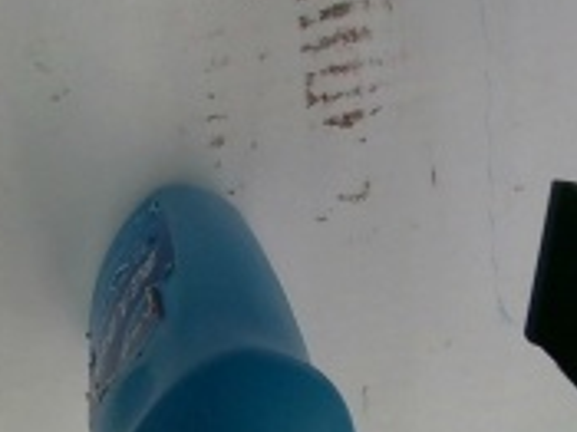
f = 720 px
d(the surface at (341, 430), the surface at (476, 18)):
0.208 m.
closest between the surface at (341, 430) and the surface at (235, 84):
The surface at (341, 430).
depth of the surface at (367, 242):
0.326 m.
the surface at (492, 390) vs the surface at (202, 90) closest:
The surface at (202, 90).
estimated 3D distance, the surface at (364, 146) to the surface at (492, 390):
0.134 m.
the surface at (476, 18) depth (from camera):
0.311 m.
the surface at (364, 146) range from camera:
0.314 m.
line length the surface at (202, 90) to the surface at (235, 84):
0.014 m.
